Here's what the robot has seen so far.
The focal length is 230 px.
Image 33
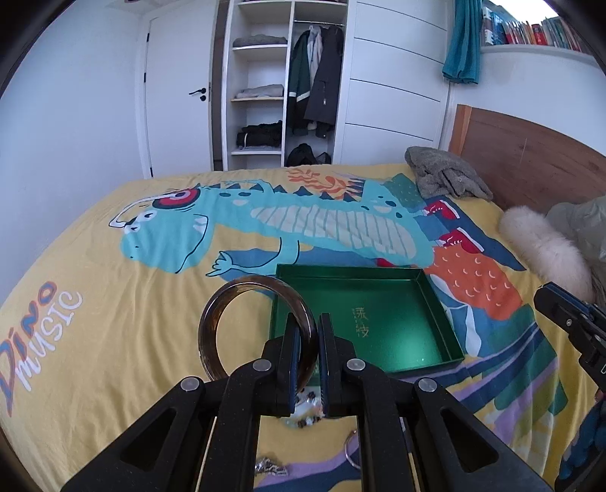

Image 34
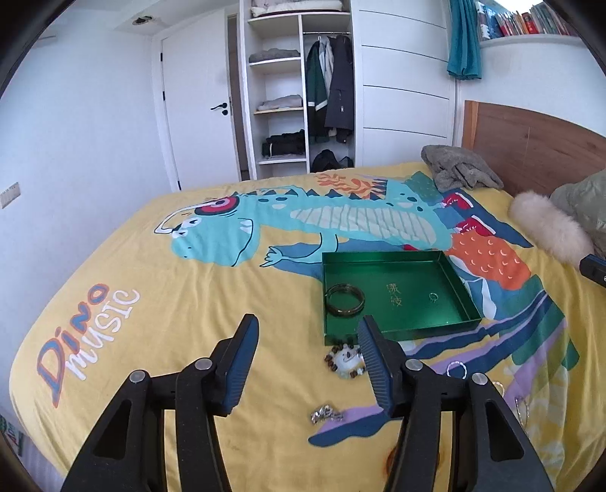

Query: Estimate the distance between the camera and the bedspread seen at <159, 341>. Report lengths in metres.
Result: 0.368
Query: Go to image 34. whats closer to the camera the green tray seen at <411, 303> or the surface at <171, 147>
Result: green tray seen at <411, 303>
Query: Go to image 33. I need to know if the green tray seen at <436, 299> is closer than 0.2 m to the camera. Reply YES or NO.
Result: NO.
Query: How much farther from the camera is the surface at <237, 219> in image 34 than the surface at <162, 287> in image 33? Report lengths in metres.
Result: 0.358
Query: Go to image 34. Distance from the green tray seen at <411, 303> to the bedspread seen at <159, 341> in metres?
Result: 0.503
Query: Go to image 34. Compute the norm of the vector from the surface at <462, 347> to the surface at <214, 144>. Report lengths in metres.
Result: 2.181
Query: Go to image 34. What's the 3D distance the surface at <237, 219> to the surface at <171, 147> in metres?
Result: 1.944
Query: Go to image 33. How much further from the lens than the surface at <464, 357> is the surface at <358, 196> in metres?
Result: 0.520
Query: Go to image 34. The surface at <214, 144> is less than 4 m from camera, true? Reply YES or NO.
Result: YES.
